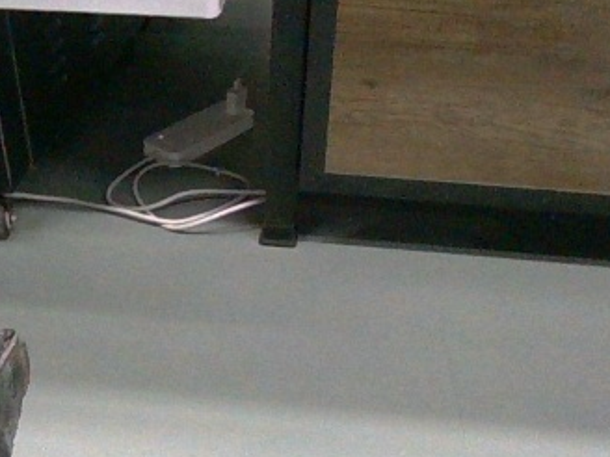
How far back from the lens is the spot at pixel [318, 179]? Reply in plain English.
About 977 mm from the camera.
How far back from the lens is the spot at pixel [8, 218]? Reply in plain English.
962 mm or so.
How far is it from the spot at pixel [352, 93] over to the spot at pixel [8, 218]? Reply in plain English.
About 479 mm, straight-line.
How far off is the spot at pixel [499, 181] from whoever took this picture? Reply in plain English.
Close to 971 mm.
